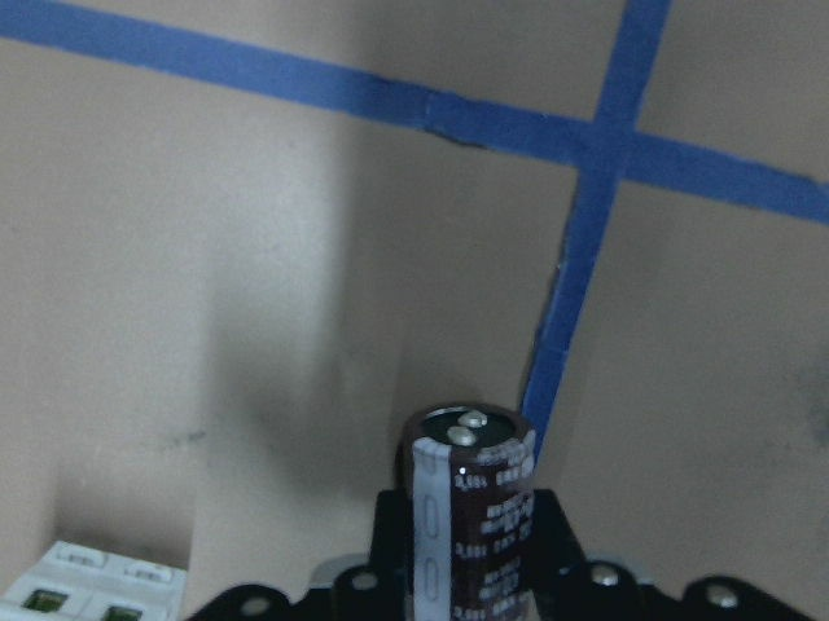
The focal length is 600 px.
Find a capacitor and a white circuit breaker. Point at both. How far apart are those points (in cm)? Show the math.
Capacitor: pixel (468, 453), depth ~ 12.9 cm
White circuit breaker: pixel (79, 582), depth ~ 14.8 cm
Difference in the image plane ~ 10.2 cm
Depth difference = 14.8 - 12.9 = 1.9 cm
Distance = sqrt(difference in the image plane**2 + depth difference**2) = sqrt(10.2**2 + 1.9**2) = 10.4 cm
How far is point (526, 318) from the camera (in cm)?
15.0
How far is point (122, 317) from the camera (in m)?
0.147
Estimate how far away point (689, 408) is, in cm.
15.7
